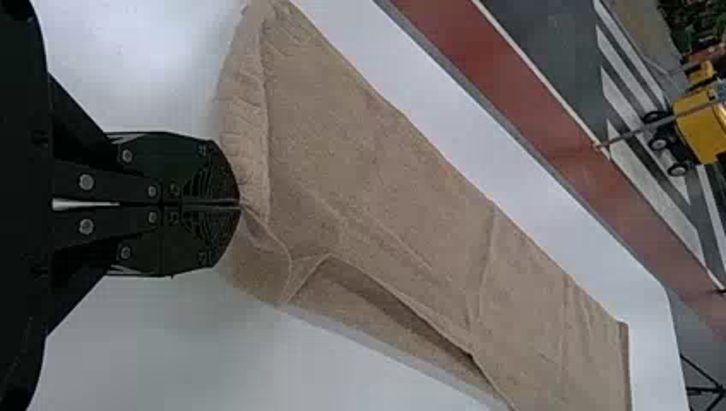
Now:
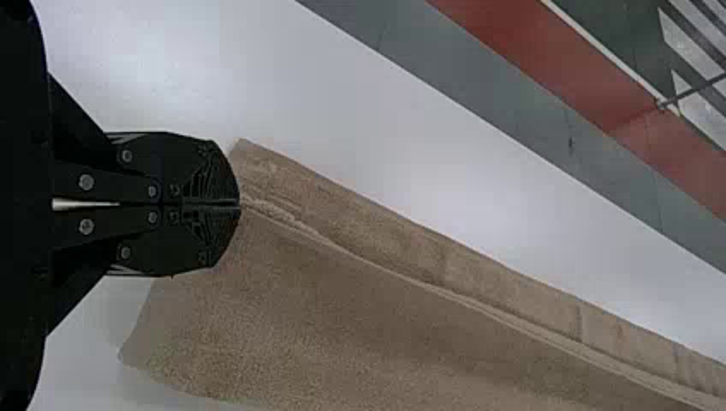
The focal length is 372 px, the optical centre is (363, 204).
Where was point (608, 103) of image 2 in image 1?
[554, 138]
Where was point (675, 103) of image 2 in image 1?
[607, 147]
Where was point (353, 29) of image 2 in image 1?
hidden
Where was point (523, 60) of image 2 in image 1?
[485, 87]
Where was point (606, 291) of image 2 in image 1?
[530, 225]
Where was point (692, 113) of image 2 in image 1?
[619, 157]
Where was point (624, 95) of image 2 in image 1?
[568, 134]
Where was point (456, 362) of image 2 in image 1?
[411, 228]
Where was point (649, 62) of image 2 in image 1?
[591, 111]
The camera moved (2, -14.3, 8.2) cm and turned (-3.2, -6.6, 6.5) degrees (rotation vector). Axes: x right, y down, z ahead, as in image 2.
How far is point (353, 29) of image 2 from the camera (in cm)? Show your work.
In image 1: hidden, so can't triangulate
Estimated depth ≈ 159.4 cm
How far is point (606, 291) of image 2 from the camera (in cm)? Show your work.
In image 1: (530, 225)
Lens distortion: small
Without the rotation = (530, 225) rotated by (3.2, 6.6, -6.5) degrees = (585, 182)
Shift in y = 182 - 291 = -109 px
Pixels from centre = 182 - 204 = -22 px
Depth = (focal length * move down - pixels from centre * move ahead) / shift = (372 * (-14.3) - (-22) * 8.2) / (-109) = (-5319.6 - (-180.4)) / (-109) = -5139.2 / (-109) = 47.1 cm
